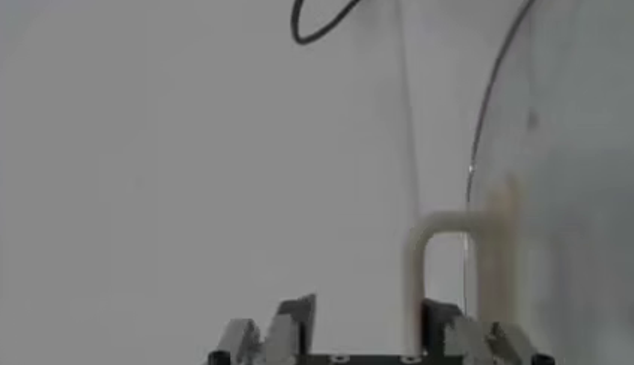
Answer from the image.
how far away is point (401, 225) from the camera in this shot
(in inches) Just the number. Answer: 20.9
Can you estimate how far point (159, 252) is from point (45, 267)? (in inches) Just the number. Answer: 4.6
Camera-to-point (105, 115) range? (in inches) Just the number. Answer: 20.7
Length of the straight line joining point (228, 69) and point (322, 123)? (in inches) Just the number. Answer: 4.6
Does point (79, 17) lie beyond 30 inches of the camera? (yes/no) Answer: no
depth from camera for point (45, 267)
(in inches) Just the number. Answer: 20.5
